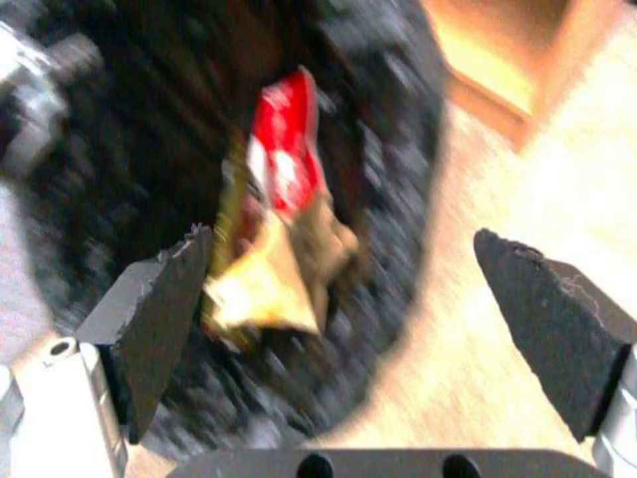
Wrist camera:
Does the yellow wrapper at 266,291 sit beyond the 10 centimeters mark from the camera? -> Yes.
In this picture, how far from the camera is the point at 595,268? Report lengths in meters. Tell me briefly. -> The distance from the camera to the point at 595,268 is 0.436 meters.
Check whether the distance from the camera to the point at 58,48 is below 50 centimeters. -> Yes.
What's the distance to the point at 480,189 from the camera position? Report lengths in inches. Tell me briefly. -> The point at 480,189 lies at roughly 20.0 inches from the camera.
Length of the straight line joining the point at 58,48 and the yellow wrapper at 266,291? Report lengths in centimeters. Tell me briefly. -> Straight-line distance, the point at 58,48 to the yellow wrapper at 266,291: 19.6 centimeters.
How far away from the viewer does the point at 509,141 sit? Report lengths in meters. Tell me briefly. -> In this image, the depth of the point at 509,141 is roughly 0.518 meters.
